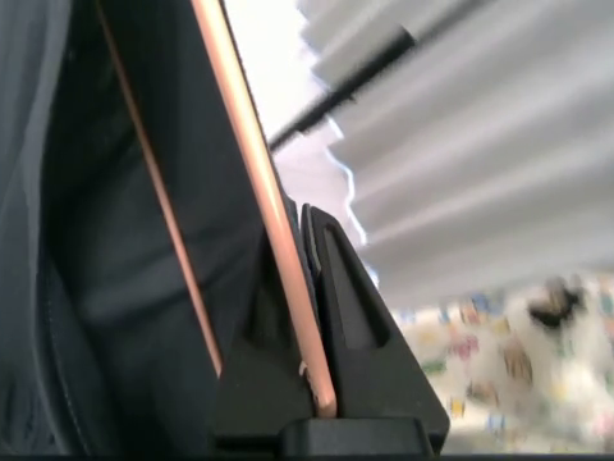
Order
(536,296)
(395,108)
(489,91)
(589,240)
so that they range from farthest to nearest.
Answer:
(395,108), (489,91), (589,240), (536,296)

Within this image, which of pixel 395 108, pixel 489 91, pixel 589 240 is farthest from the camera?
pixel 395 108

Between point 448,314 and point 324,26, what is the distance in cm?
149.9

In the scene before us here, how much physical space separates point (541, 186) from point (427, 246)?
37.1cm

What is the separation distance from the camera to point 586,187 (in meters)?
1.042

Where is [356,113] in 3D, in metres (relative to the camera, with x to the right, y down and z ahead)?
(0.183, -0.448, 1.600)

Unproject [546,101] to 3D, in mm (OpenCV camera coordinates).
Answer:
(602, -326, 1100)

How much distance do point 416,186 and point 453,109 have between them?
25.8 cm

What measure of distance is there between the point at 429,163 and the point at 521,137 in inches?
10.97

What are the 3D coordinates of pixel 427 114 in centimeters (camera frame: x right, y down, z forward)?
(38.6, -37.5, 137.7)

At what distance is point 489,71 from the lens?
1219 mm

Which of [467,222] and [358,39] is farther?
[358,39]

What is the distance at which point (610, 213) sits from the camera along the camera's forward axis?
3.309 ft

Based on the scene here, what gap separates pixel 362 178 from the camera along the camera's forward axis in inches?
62.73

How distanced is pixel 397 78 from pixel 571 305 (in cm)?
119.7

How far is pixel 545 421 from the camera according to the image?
0.516m

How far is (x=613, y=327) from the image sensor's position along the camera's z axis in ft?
1.300

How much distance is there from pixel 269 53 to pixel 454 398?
4.627ft

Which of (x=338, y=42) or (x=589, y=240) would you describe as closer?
(x=589, y=240)

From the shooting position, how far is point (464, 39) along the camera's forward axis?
126.2 centimetres

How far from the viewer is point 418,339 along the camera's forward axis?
50.6 cm

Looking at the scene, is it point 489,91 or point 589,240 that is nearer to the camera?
point 589,240

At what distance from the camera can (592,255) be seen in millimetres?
1027
